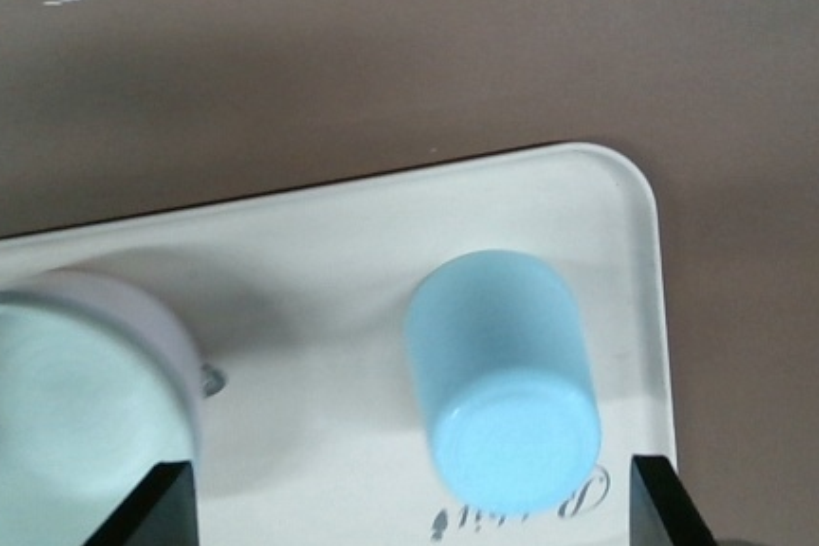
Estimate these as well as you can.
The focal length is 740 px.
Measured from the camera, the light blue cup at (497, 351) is 9.4 in away.
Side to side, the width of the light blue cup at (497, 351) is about 2.3 in.
